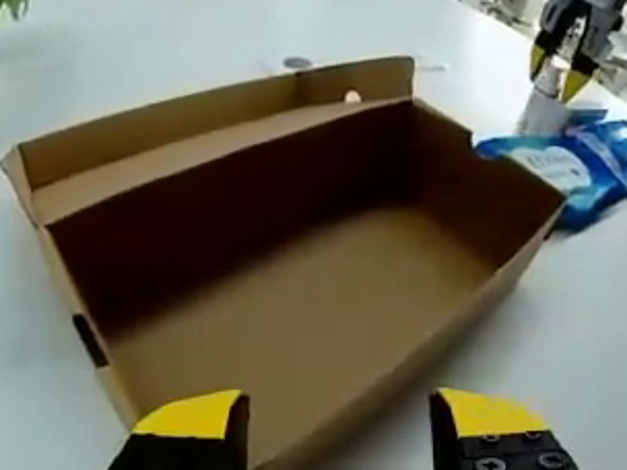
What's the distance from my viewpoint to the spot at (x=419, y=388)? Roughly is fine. 26cm
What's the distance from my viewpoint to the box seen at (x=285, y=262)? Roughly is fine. 31cm
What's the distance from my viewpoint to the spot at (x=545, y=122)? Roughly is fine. 46cm
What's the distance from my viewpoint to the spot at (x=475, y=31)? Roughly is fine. 85cm
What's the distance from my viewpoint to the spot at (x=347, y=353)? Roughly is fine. 27cm
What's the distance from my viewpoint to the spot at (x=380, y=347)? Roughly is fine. 27cm
